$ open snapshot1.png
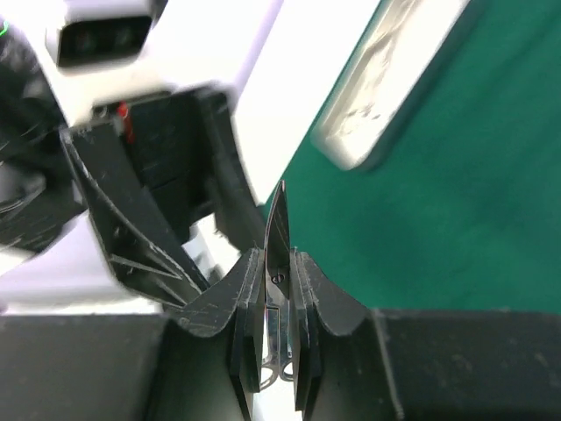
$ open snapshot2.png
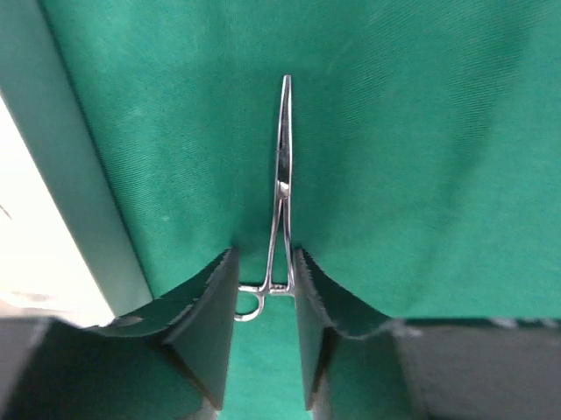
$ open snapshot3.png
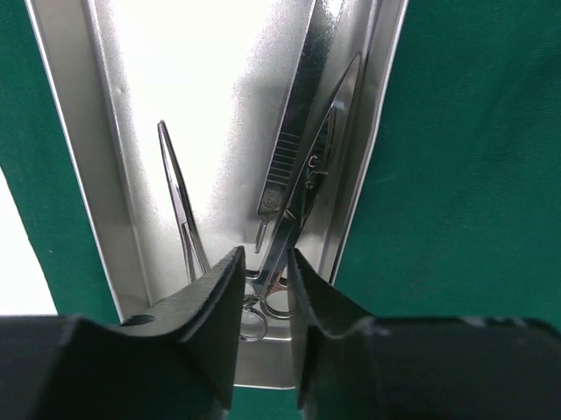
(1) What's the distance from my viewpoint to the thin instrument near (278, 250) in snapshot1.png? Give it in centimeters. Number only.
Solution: 14.1
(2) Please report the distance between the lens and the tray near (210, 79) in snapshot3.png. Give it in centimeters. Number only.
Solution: 11.5
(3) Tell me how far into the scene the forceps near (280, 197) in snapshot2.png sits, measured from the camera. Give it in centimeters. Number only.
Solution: 13.0
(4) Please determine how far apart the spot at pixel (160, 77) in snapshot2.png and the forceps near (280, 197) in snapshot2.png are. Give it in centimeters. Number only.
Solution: 5.7
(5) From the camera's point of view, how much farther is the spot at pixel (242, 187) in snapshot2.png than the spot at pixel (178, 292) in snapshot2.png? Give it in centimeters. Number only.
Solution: 3.5
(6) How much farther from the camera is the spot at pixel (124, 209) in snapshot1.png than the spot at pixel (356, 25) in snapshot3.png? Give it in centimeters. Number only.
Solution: 6.5
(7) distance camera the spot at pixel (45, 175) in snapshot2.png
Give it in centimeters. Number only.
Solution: 10.0
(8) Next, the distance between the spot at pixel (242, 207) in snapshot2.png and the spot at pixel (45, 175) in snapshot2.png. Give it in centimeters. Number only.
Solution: 6.5
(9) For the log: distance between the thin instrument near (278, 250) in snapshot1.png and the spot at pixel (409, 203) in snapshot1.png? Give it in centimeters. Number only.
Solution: 26.8
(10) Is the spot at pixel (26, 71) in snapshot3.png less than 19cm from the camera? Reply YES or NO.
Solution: YES.
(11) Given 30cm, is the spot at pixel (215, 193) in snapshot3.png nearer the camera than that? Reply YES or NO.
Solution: YES.
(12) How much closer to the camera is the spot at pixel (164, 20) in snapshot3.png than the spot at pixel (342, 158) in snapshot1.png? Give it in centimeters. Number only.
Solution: 33.9
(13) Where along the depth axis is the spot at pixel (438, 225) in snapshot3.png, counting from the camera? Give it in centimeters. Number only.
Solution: 14.8
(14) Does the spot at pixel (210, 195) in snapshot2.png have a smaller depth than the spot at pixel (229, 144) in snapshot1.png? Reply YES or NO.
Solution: YES.
